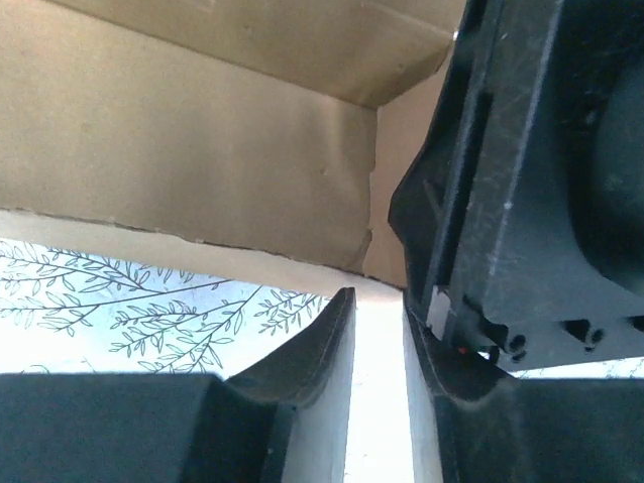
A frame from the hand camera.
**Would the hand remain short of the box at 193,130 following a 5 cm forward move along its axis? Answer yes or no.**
yes

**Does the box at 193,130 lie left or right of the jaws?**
left

